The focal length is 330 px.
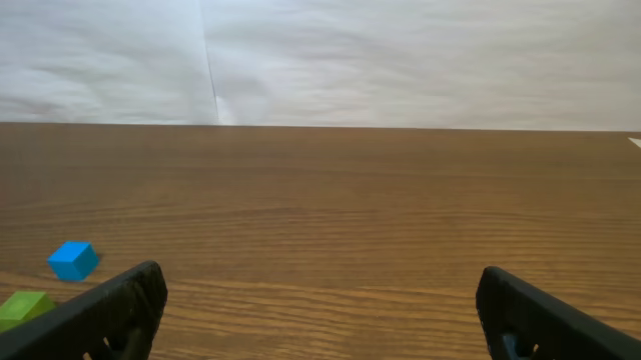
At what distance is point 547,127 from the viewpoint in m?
0.61

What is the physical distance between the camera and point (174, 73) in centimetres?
60.0

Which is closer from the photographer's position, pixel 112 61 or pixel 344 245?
pixel 344 245

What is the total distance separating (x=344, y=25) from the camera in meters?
0.54

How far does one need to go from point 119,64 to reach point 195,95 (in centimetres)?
14.4

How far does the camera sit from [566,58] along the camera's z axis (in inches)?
21.30

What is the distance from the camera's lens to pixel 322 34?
0.55m

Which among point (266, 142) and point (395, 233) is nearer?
point (395, 233)

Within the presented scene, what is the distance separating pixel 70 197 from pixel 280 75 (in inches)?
14.69

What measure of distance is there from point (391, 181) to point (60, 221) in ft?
1.41

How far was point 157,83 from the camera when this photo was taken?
2.009 ft

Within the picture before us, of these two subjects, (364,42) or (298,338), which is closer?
(298,338)

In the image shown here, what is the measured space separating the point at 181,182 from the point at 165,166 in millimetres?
63

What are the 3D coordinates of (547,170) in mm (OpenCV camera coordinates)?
(347, -20, 494)

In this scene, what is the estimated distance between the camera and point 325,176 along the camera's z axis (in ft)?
1.59

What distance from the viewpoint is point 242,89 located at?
1.990 feet

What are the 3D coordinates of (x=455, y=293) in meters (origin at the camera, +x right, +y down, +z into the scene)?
(0.128, 0.104, 0.307)

